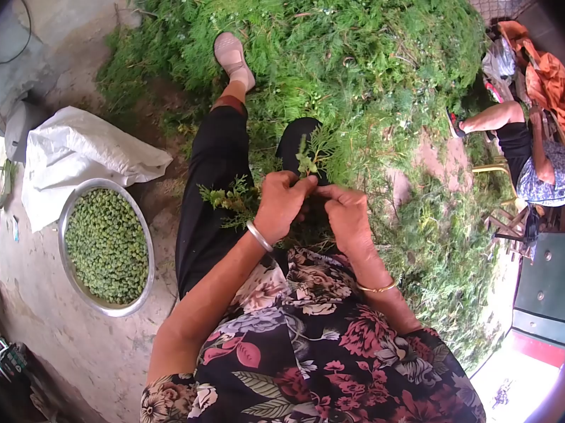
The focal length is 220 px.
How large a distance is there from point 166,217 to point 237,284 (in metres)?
0.536

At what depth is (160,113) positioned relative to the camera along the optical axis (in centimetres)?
66.6

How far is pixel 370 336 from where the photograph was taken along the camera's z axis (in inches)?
7.85

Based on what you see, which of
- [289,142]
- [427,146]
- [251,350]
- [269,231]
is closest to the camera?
[251,350]

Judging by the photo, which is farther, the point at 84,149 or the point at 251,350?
the point at 84,149

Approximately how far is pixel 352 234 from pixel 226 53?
2.122 ft

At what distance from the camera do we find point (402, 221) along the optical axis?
774 millimetres

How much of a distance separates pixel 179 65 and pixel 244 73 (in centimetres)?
25.3

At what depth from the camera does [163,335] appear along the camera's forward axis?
217 millimetres

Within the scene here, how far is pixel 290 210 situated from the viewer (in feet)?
0.999

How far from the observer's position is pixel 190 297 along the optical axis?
9.80 inches

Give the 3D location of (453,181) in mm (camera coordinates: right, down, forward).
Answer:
(877, -142, 845)

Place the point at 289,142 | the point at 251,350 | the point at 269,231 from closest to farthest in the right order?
1. the point at 251,350
2. the point at 269,231
3. the point at 289,142

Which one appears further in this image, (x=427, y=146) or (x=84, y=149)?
(x=427, y=146)

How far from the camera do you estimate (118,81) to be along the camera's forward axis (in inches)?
23.24

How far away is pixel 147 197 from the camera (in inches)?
27.03

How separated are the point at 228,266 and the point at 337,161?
0.204 metres

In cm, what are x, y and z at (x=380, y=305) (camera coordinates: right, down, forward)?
(15.1, 14.5, 28.7)

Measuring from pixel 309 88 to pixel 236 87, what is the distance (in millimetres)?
259

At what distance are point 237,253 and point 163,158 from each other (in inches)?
23.12

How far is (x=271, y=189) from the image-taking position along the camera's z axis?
0.306 meters

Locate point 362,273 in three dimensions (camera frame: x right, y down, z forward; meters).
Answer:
(0.120, 0.094, 0.301)

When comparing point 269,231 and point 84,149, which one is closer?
point 269,231
